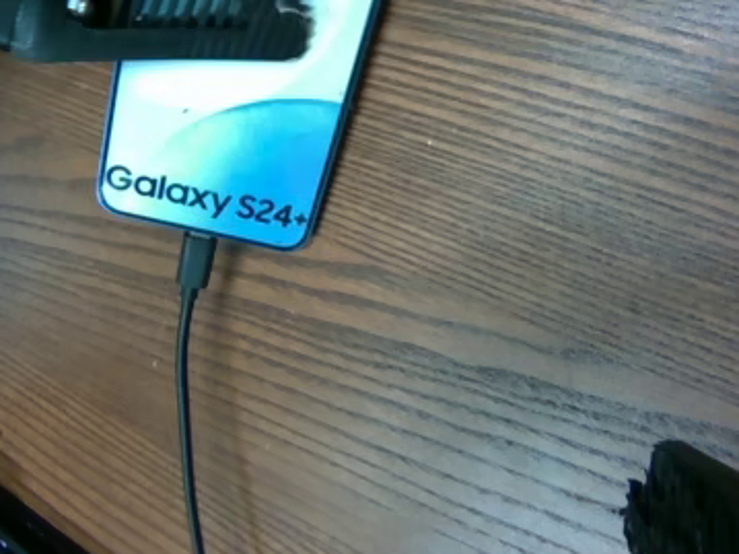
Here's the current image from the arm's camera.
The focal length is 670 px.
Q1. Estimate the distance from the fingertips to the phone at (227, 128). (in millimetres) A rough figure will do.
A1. 152 mm

